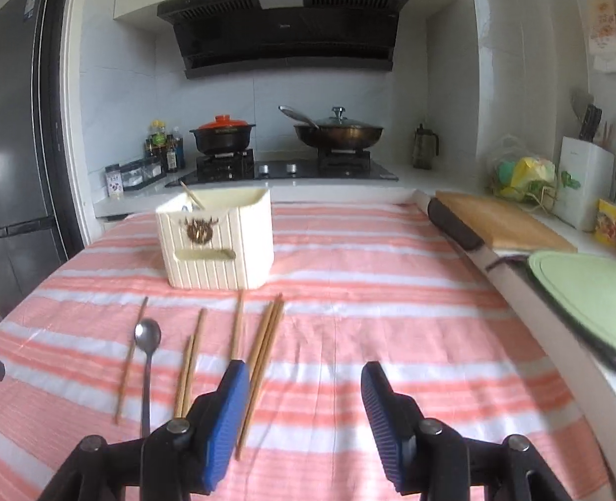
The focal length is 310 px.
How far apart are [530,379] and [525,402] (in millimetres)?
39

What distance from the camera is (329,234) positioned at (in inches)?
25.07

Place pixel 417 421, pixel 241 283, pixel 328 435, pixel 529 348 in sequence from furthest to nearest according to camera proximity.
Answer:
1. pixel 241 283
2. pixel 529 348
3. pixel 328 435
4. pixel 417 421

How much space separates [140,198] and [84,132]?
0.33 meters

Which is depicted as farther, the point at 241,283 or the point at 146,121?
the point at 146,121

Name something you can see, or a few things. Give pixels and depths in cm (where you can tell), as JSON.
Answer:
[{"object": "metal spoon", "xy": [146, 340], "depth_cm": 31.7}, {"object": "cream ribbed utensil holder", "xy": [222, 246], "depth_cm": 41.1}, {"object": "stove", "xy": [282, 169]}, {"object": "single wooden chopstick", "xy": [129, 359], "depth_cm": 29.9}]

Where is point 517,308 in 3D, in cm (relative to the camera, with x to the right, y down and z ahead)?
(29.2, 7.2, 34.4)

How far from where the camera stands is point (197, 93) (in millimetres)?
1239

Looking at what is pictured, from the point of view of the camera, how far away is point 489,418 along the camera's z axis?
218mm

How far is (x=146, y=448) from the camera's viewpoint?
57 millimetres

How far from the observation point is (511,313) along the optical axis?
36.5 cm

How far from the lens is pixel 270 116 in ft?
4.23

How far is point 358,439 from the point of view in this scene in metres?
0.22

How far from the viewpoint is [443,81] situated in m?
1.02

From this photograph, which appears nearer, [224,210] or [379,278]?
[224,210]

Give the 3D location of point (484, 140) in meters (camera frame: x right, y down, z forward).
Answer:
(0.569, -0.373, 0.828)

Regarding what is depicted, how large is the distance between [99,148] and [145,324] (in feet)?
2.89

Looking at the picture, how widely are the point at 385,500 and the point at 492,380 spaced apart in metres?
0.18
